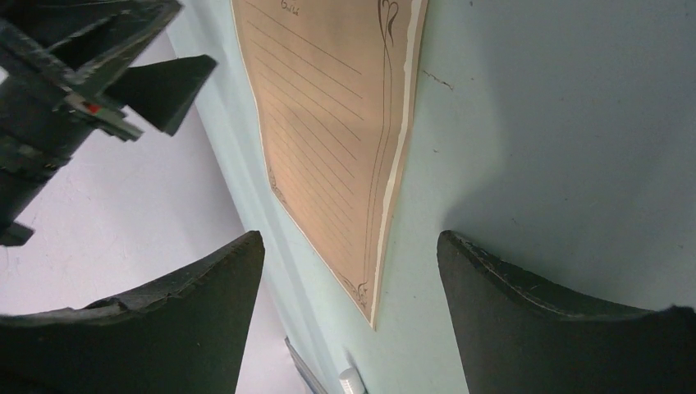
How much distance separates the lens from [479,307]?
0.103m

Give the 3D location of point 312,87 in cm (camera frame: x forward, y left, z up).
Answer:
(19.9, 2.2, 6.3)

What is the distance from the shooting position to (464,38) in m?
0.104

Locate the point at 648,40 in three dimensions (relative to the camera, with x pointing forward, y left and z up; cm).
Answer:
(6.9, -5.8, 3.1)

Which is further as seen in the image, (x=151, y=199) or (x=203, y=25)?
(x=151, y=199)

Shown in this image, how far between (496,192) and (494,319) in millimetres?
42

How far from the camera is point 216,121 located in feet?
1.612

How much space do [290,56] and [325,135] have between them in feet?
0.166

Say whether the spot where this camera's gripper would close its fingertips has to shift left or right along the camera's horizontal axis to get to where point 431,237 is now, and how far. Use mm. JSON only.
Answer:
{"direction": "right", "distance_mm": 36}

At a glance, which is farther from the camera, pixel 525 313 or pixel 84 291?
pixel 84 291

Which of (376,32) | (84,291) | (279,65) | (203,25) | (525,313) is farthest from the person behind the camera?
(84,291)

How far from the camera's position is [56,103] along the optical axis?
0.701 ft

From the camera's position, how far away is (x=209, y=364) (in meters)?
0.094

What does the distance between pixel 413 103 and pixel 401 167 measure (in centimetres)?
3.2

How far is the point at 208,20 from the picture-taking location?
329 mm

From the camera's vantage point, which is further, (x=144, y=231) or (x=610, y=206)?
(x=144, y=231)

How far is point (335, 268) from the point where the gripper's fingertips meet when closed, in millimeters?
148

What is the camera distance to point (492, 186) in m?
0.116

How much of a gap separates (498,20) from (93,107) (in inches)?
9.64

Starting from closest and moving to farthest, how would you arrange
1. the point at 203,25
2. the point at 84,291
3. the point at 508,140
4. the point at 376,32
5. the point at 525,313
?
the point at 525,313 → the point at 508,140 → the point at 376,32 → the point at 203,25 → the point at 84,291

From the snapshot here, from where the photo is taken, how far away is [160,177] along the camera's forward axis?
62.5 centimetres

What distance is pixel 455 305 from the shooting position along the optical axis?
12.6 cm

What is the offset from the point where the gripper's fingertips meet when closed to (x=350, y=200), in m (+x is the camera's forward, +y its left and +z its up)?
(0.065, 0.000, 0.016)

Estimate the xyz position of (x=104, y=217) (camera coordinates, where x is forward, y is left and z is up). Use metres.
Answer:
(0.592, 0.416, -0.032)

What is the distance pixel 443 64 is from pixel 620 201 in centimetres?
6.4

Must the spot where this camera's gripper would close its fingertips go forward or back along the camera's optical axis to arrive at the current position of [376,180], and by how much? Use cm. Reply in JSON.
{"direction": "forward", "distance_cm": 2.9}

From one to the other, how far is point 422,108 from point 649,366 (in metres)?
0.100
